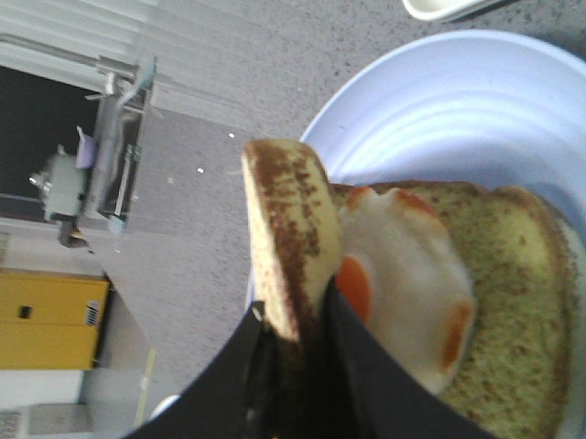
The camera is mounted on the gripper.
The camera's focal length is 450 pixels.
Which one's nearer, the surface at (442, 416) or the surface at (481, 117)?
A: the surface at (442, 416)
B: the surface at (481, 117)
A
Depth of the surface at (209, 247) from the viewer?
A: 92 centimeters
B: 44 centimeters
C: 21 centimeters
B
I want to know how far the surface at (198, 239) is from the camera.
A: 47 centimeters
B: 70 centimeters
A
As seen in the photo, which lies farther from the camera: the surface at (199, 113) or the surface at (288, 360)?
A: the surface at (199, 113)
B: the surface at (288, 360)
A
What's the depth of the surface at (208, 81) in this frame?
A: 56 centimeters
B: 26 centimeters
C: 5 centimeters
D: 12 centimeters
A
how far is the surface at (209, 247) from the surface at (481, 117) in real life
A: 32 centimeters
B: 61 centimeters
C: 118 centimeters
A
